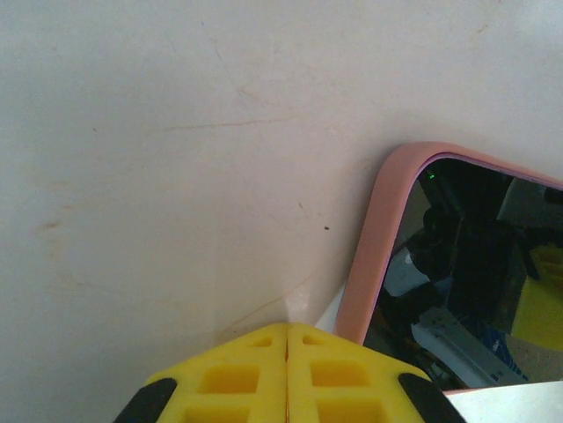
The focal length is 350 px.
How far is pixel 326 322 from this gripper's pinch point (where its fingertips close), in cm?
1.3

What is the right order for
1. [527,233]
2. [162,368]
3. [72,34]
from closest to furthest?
[72,34] → [162,368] → [527,233]

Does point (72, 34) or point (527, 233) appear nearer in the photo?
point (72, 34)

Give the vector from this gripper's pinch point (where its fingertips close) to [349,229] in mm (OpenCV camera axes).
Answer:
(17, -30, 2)

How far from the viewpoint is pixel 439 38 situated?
9.3cm

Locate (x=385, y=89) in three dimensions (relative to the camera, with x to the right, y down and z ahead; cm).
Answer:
(2.7, -3.2, 9.0)

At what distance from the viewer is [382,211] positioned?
89 millimetres

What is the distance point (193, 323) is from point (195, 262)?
0.02m

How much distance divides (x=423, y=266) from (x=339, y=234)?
2.6 cm

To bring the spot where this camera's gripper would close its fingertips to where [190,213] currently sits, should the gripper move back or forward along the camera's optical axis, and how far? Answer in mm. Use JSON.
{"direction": "back", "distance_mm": 18}

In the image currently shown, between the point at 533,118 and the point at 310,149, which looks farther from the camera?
the point at 533,118

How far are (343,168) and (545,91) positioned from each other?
84 mm

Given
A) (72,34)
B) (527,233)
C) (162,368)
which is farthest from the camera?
(527,233)

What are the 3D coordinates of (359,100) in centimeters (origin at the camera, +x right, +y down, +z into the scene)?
(1.9, -2.8, 8.7)

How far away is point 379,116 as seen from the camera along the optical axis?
3.57 inches

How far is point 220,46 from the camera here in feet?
0.23

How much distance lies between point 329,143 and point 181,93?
1.45 inches

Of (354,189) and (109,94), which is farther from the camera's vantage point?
(354,189)

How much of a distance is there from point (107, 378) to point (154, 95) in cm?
6.2

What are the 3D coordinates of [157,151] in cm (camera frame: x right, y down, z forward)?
(-2.5, -1.2, 7.0)

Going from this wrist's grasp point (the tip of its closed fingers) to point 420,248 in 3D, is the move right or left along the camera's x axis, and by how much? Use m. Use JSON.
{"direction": "right", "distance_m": 0.036}

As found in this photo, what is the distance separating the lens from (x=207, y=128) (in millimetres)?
73

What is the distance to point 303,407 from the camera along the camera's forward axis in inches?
2.15

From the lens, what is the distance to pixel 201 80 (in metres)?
0.07

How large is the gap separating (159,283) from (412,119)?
78 millimetres

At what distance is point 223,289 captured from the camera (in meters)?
0.08

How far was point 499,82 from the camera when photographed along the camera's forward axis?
0.11 meters
